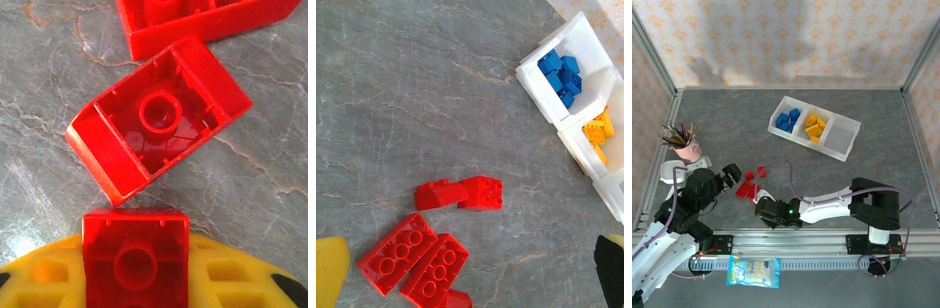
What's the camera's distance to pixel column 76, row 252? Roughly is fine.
3 inches
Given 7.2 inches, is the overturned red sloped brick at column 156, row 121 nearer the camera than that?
yes
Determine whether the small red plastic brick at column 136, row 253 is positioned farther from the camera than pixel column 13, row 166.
no
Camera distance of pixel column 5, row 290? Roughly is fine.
2 inches
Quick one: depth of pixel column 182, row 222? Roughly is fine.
3 inches
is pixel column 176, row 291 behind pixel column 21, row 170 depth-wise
no
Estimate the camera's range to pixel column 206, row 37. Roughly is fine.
4 inches
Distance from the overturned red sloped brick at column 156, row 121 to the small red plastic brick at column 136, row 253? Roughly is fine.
2 inches
